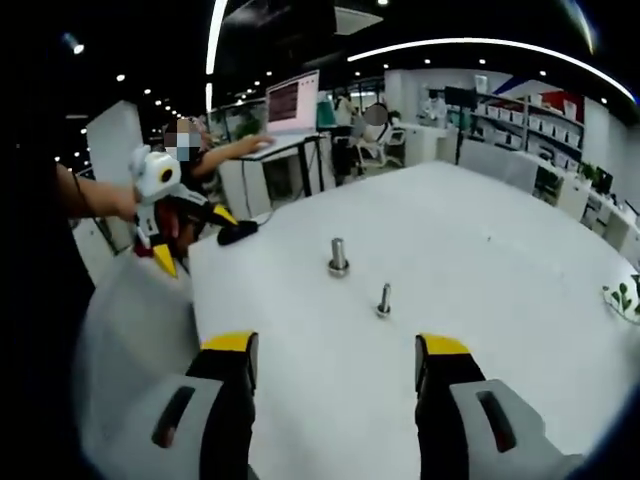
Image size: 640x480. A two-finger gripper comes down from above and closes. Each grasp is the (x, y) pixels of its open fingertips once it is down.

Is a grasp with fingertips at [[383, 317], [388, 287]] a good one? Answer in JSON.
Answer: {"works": true}

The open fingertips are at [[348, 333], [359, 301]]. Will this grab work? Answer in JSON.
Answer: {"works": false, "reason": "misses"}

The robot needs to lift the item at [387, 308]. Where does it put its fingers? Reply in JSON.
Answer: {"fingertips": [[373, 305], [396, 296]]}

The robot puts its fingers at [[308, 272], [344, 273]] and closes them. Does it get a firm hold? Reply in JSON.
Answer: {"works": false, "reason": "misses"}

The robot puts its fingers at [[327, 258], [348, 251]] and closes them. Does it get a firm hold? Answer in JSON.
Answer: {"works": true}

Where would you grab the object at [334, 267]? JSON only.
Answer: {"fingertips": [[325, 251], [352, 261]]}

